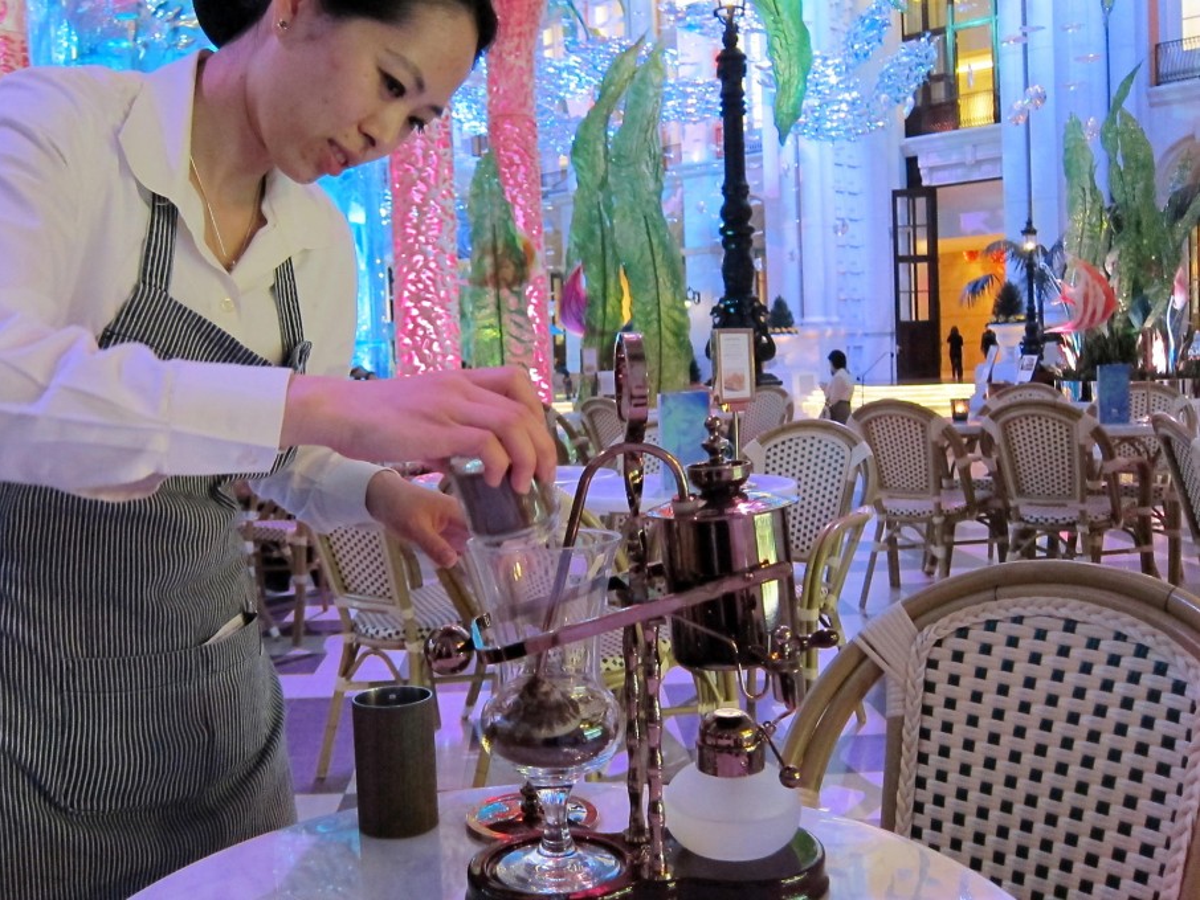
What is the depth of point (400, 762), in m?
0.845
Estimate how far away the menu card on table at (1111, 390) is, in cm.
551.6
